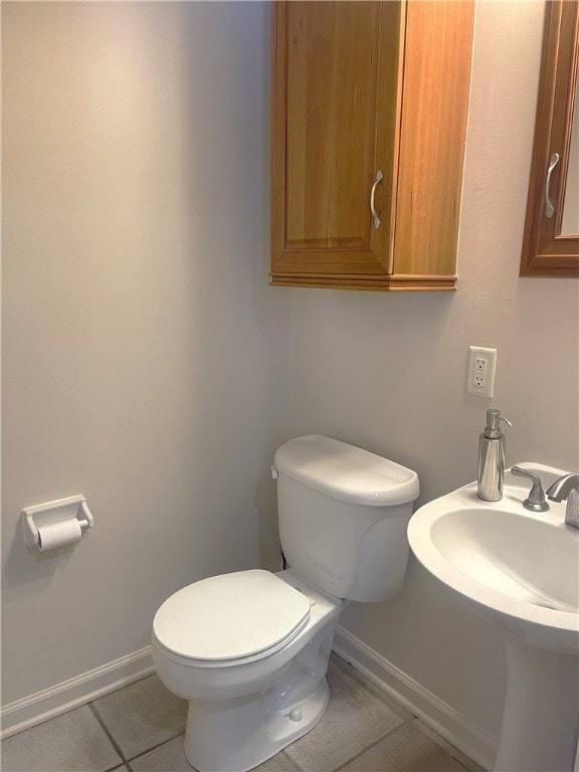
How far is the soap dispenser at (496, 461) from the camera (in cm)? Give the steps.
Edges: (498, 410), (486, 502)
Actual size ~ 20.9 cm
Apparent size = sqrt((498 - 486)**2 + (502 - 410)**2) = 93 px
Focal length ~ 560 px
Depth = focal length * actual size / apparent size = 560 * 20.9 / 93 = 125.8 cm
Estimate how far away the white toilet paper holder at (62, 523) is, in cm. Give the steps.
Edges: (24, 532), (92, 516)
Actual size ~ 19.8 cm
Apparent size = sqrt((92 - 24)**2 + (532 - 516)**2) = 70 px
Depth = focal length * actual size / apparent size = 560 * 19.8 / 70 = 158.4 cm
